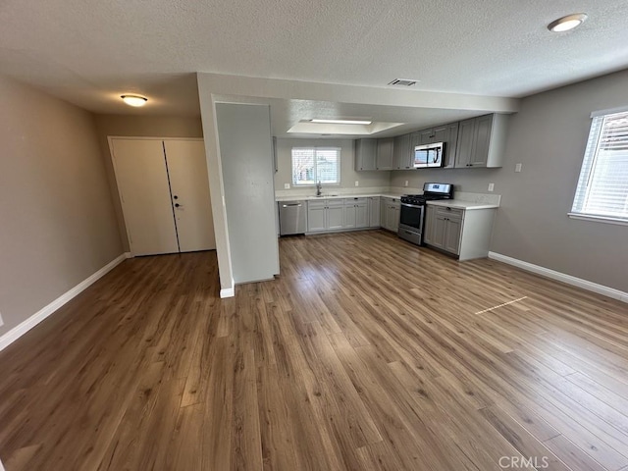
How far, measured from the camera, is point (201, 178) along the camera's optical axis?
4.78 metres

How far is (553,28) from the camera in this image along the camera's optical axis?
6.19ft

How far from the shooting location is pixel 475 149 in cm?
414

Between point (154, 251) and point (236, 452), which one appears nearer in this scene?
point (236, 452)

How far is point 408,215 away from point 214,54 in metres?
4.41

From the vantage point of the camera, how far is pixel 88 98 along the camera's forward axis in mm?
3328

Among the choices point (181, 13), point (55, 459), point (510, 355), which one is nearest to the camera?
point (55, 459)

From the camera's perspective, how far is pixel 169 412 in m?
1.61

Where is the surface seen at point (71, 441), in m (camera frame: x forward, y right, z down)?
(1.44, -1.40, 1.18)

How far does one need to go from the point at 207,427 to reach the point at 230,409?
0.15 metres

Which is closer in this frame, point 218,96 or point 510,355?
point 510,355

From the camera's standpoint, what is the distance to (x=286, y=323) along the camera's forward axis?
2588 millimetres

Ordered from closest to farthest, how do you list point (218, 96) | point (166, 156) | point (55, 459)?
1. point (55, 459)
2. point (218, 96)
3. point (166, 156)

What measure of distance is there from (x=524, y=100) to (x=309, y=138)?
4126 millimetres

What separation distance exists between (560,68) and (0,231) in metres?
5.77

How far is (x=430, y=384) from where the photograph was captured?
180cm

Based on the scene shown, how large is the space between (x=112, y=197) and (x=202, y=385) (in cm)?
412

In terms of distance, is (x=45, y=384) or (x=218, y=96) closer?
(x=45, y=384)

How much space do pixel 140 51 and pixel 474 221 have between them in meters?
4.78

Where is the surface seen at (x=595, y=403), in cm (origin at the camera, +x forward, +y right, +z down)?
(163, 183, 110)

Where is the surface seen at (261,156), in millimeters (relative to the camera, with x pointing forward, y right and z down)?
(3160, -662, -996)

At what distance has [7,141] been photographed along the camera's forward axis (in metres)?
2.47

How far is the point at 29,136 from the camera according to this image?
2748 millimetres
